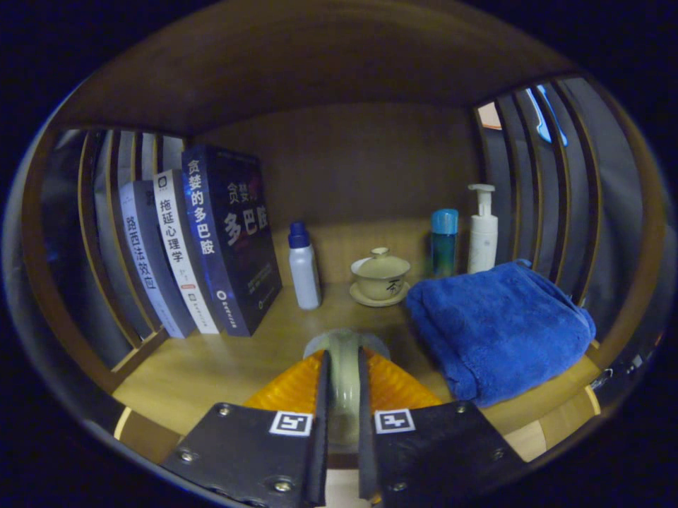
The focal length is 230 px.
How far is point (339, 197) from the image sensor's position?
1.204 ft

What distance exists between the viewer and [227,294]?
0.803 ft

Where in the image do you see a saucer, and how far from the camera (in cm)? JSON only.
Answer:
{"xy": [371, 303], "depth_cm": 30.0}

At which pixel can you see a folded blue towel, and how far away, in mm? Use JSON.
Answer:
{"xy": [500, 327], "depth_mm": 151}

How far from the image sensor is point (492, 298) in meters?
0.193

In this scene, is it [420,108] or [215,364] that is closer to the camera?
[215,364]

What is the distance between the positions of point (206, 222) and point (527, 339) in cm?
33.3

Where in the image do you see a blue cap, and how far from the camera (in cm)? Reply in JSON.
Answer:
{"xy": [298, 239], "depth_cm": 30.1}

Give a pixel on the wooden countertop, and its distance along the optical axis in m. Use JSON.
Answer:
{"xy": [220, 367], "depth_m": 0.205}

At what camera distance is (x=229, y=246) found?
0.251 m

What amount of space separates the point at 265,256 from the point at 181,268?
0.141 meters

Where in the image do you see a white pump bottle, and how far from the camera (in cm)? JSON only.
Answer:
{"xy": [484, 229], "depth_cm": 28.8}

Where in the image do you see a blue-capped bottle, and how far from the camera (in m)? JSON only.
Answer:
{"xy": [445, 242], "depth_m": 0.291}

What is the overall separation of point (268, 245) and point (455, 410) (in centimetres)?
36.0

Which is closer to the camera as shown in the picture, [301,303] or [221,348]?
[221,348]

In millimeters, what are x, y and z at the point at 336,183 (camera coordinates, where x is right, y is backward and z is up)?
(-5, -360, 131)

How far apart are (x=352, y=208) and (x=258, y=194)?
0.506ft

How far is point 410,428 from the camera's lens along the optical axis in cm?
4.6

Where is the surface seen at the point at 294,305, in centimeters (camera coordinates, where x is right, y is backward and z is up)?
(-6.9, -34.3, -9.0)

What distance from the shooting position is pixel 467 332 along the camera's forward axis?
15.5 centimetres

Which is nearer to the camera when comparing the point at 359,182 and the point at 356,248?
the point at 359,182

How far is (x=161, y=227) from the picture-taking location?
221 mm

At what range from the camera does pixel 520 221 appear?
25.0cm
